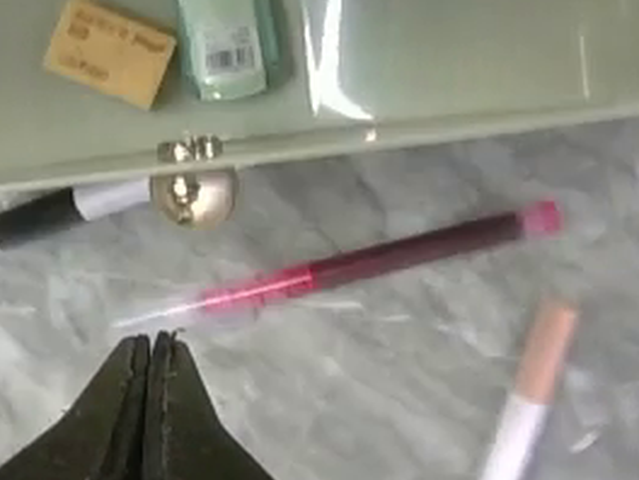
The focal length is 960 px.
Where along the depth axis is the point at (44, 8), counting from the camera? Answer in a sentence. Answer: Its depth is about 0.263 m.
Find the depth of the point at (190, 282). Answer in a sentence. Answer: It's about 0.304 m away.
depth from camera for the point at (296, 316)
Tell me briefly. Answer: 0.307 m from the camera.
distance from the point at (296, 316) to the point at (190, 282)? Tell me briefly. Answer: About 0.036 m, straight-line.
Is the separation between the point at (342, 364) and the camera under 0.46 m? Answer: Yes.
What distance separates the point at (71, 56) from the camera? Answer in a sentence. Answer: The depth is 0.256 m.
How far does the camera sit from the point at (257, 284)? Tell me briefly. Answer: 0.300 m.
